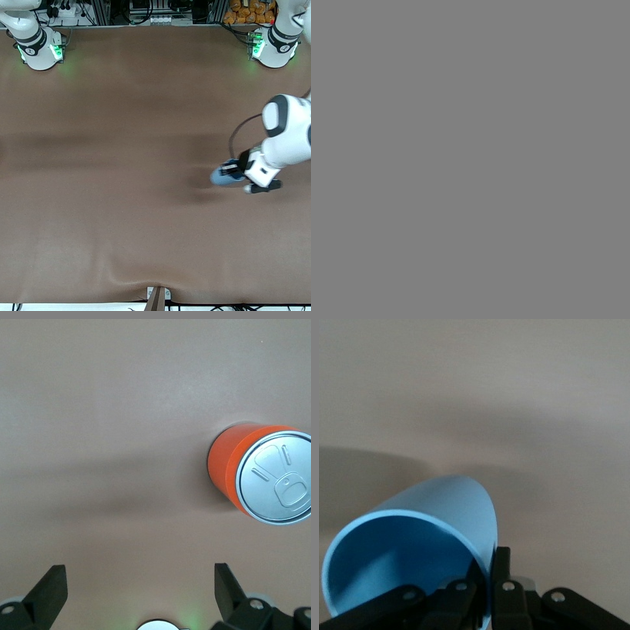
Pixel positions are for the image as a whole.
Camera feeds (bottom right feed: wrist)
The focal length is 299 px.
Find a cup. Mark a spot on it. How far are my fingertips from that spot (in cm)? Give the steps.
Where the fingertips would meet: at (492, 575), depth ≈ 16.4 cm
Cup: at (416, 560), depth ≈ 18.7 cm
Ahead = object depth - fingertip depth = 18.7 - 16.4 = 2.3 cm
Right of the fingertips ≈ -4.9 cm
Down from the fingertips ≈ -0.1 cm
Straight-line distance = sqrt(ahead^2 + right^2 + down^2) = sqrt(2.3^2 + (-4.9)^2 + (-0.1)^2) = 5.4 cm
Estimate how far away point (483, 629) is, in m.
0.133
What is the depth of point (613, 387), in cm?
31.8
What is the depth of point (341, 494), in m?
0.247
